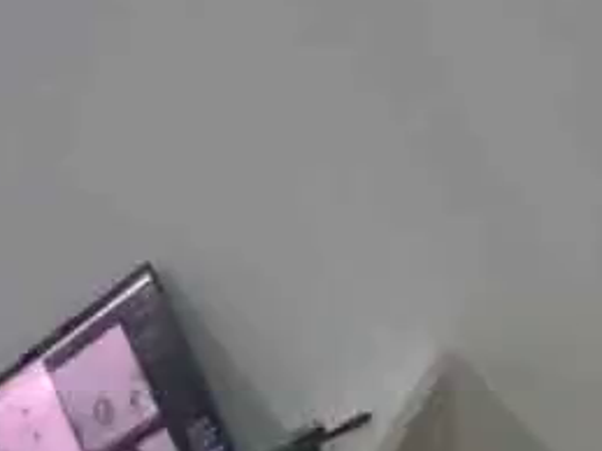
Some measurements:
Pixel (547, 431) is at a depth of 75 centimetres.
The distance separating the laptop at (94, 426) and pixel (305, 328) is roughly 28 centimetres.
The camera sees the laptop at (94, 426) at a depth of 92 centimetres.
Seen from the camera, pixel (231, 147) lies at a depth of 82 centimetres.
The camera is separated from pixel (305, 328) by 83 centimetres.
